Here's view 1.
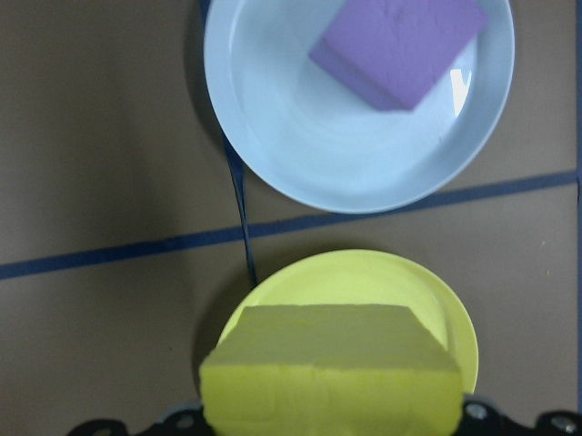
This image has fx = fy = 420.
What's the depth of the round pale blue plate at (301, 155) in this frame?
Roughly 10.6in.
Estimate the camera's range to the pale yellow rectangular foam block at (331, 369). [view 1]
Estimated at 4.0in.
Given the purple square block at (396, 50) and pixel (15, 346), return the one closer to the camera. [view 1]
Looks like the purple square block at (396, 50).
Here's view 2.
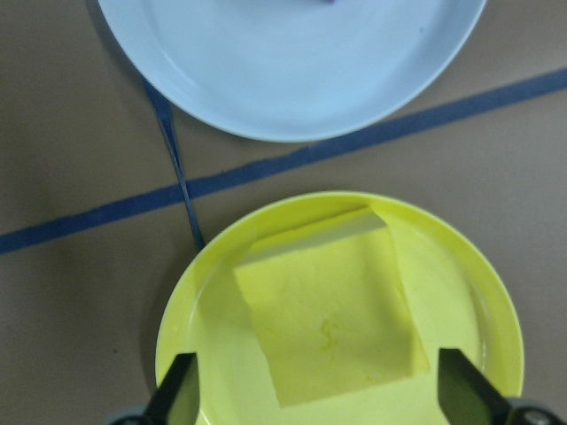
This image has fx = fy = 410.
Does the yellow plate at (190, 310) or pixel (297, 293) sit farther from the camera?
My answer is the yellow plate at (190, 310).
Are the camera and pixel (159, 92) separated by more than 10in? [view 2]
nope
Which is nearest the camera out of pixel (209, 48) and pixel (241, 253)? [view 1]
Pixel (209, 48) is nearer the lens.
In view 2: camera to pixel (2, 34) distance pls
Its depth is about 8.4in.
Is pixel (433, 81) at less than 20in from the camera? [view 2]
yep
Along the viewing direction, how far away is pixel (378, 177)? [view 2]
8.5in or so.
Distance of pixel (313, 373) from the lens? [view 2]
7.2in or so.
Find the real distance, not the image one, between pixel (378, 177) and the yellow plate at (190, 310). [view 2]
Somewhere around 4.8in.
